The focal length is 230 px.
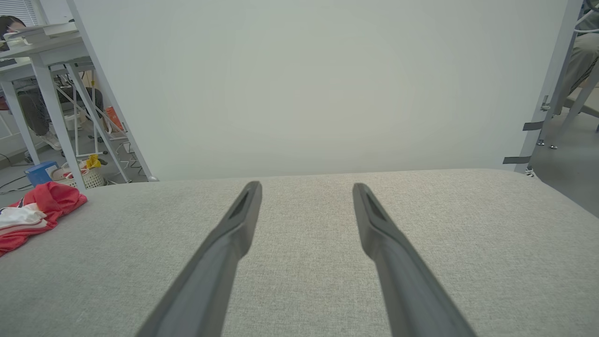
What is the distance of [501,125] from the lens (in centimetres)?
55.7

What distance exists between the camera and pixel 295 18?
0.529 m

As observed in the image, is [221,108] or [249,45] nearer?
[249,45]

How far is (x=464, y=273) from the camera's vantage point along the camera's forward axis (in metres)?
0.241

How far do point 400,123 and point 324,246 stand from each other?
44.0 cm

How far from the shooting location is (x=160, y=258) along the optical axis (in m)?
0.309

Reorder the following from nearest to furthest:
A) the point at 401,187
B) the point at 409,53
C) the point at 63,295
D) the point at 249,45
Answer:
the point at 63,295 < the point at 401,187 < the point at 409,53 < the point at 249,45

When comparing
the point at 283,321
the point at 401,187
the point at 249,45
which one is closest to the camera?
the point at 283,321

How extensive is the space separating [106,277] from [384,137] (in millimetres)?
632

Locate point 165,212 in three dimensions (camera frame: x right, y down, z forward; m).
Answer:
(-0.239, 0.081, 0.408)

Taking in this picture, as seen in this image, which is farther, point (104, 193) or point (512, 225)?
point (104, 193)

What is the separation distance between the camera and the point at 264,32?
1.823 feet

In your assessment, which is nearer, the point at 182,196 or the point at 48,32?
the point at 182,196

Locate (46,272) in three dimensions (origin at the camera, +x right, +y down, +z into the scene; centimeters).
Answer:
(-36.6, 15.3, 31.2)

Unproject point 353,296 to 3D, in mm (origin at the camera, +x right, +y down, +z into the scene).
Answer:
(56, 133, 234)

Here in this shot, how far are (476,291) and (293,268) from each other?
0.626 feet

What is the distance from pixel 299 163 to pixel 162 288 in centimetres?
50.0

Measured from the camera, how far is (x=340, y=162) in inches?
27.03

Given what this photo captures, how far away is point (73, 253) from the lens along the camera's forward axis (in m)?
0.340

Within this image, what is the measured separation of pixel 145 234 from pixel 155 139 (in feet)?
1.739

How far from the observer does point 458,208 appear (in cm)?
33.7

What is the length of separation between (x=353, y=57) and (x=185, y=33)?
44.0 cm

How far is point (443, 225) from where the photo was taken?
12.08 inches
